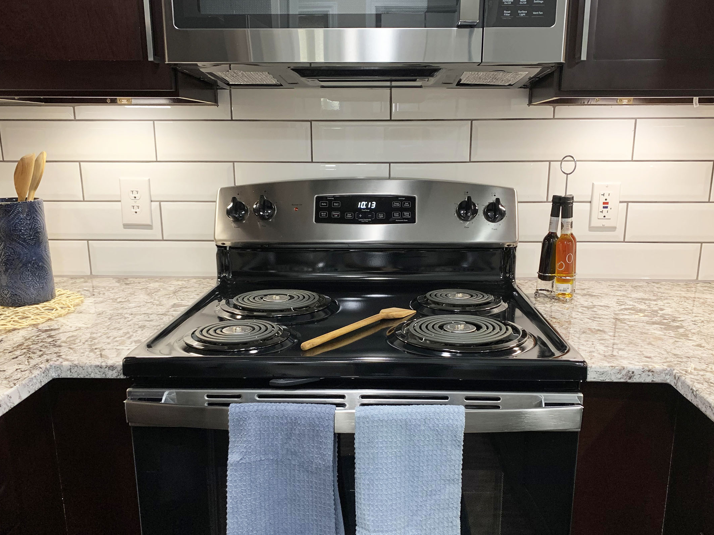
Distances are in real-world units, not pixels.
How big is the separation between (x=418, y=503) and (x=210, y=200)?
1001 mm

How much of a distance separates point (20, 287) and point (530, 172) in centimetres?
128

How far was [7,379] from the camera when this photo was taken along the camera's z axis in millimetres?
867

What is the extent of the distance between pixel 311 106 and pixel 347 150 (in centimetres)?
15

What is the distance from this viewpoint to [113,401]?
981 millimetres

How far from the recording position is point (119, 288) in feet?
4.71

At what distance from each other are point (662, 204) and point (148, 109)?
1411 mm

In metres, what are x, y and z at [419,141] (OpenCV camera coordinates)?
(0.17, -0.34, 1.47)

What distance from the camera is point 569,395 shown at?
89 centimetres

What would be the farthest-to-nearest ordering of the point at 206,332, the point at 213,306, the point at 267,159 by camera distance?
1. the point at 267,159
2. the point at 213,306
3. the point at 206,332

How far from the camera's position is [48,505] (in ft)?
3.20

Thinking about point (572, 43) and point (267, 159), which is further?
point (267, 159)

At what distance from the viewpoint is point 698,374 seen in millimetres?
858

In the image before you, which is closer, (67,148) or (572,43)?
(572,43)

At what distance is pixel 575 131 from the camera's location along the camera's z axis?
143 centimetres

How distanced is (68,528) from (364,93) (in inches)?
46.7

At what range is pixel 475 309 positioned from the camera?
117cm

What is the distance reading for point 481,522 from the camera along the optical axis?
0.94m

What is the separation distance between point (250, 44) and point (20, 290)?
743mm

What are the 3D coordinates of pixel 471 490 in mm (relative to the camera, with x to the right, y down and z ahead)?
(199, 387, 937)

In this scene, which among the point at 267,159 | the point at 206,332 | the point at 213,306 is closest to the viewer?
the point at 206,332

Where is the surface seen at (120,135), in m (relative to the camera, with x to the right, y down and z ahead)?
(-0.64, -0.36, 1.49)

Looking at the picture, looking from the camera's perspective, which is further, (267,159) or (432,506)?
(267,159)
